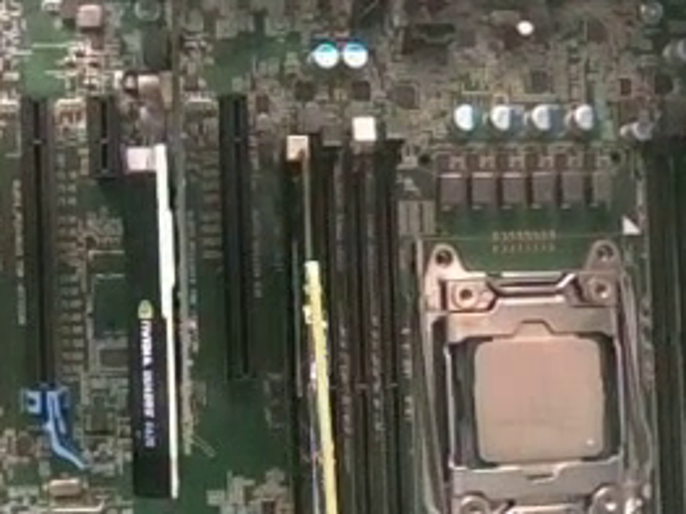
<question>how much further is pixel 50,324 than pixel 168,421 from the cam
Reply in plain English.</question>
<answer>6 cm.</answer>
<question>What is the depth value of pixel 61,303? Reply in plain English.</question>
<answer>Roughly 32 cm.</answer>
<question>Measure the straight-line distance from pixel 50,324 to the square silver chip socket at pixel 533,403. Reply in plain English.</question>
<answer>About 16 cm.</answer>
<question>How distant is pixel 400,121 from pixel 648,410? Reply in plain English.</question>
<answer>13 cm</answer>
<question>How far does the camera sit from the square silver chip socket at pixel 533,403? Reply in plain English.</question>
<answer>Estimated at 34 cm.</answer>
